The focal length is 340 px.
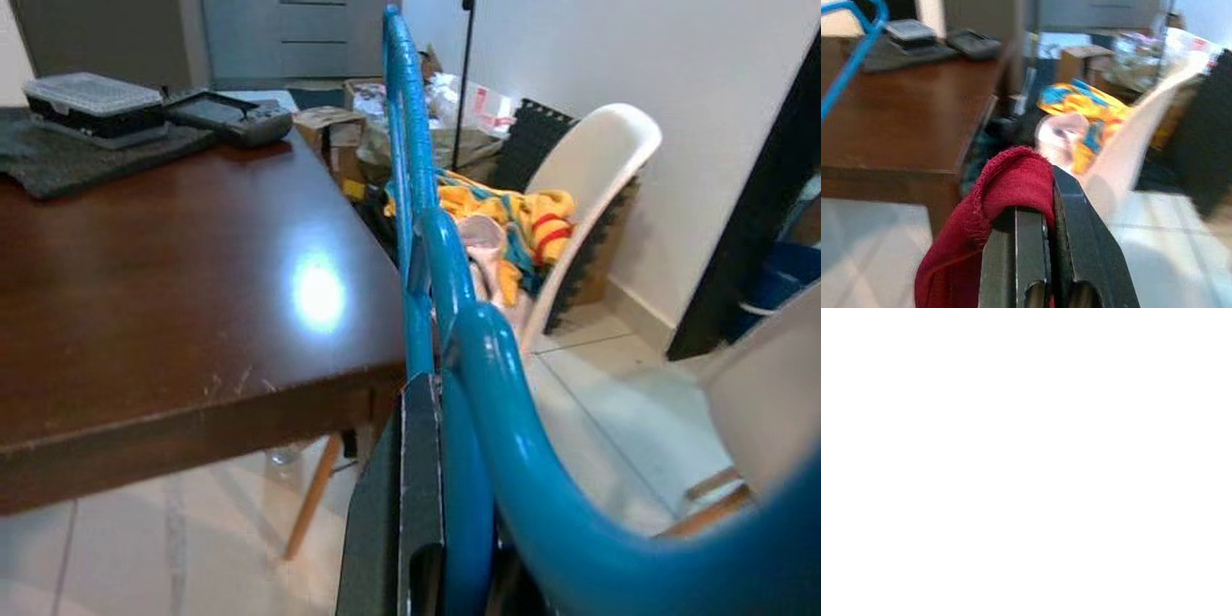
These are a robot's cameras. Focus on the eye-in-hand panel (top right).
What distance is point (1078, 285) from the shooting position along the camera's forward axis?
0.07 metres

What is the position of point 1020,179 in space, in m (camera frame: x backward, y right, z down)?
(-0.087, -0.001, 0.006)

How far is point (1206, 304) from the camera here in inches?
41.39

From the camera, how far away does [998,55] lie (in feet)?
2.66

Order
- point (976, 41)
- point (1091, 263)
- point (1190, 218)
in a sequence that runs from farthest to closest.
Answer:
point (1190, 218)
point (976, 41)
point (1091, 263)

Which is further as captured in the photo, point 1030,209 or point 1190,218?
point 1190,218

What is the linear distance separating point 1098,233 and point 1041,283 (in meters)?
0.02

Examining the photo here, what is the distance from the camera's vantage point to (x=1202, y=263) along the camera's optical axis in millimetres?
1166

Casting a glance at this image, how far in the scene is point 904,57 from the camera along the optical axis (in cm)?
77.2

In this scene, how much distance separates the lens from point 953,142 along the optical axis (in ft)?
1.66

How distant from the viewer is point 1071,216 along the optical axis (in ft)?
0.26

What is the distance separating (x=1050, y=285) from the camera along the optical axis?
0.07m

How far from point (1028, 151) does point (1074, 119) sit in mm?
568

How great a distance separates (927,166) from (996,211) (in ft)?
1.30

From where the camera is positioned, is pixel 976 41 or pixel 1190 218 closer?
pixel 976 41

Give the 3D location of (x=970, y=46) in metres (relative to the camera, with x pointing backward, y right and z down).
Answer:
(-0.808, -0.136, -0.262)

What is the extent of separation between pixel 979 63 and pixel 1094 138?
0.33m

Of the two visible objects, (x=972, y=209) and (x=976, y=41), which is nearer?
(x=972, y=209)

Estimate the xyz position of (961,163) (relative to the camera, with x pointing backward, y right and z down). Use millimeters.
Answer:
(-467, -90, 13)

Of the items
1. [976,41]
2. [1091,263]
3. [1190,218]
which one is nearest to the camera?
[1091,263]

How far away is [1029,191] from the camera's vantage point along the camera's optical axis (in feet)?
0.27

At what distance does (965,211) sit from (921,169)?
0.39 meters
